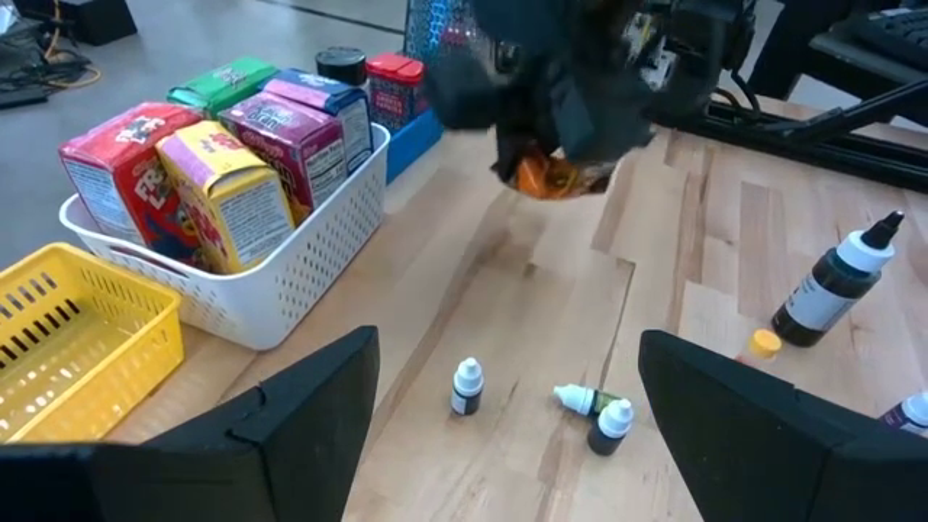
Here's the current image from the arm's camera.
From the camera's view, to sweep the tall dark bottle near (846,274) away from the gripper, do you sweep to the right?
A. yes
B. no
A.
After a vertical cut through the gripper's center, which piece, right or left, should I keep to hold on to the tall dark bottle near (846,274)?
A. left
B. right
B.
